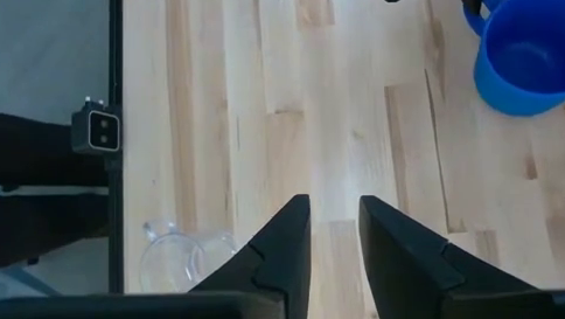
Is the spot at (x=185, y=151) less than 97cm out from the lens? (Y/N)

Y

